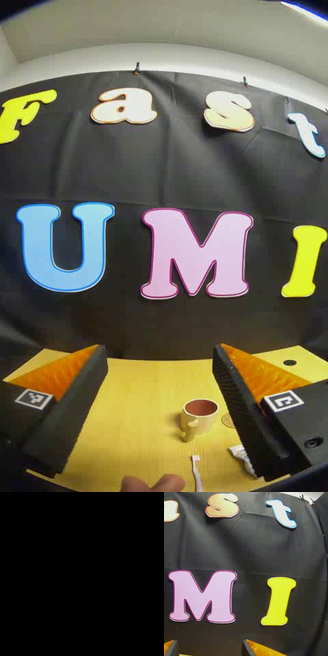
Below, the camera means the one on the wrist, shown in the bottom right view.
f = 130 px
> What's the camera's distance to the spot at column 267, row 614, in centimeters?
63.7 cm
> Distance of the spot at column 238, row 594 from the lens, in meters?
0.628 m
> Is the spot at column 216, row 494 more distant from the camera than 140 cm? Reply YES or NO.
NO
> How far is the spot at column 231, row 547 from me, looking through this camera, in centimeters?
64.7 cm
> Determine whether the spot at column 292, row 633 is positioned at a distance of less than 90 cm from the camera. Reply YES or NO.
YES
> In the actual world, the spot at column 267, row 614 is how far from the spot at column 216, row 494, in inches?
33.7 in
